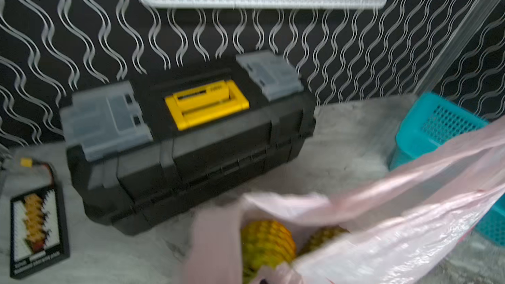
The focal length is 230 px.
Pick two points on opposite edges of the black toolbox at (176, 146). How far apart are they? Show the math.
Real size ≈ 37.7 cm
Edges: (70, 171), (313, 116)
Size in pixels = √((313 - 70)² + (171 - 116)²) = 249 px
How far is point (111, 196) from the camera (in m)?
0.303
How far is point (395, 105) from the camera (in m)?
0.769
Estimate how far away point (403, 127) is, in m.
0.552
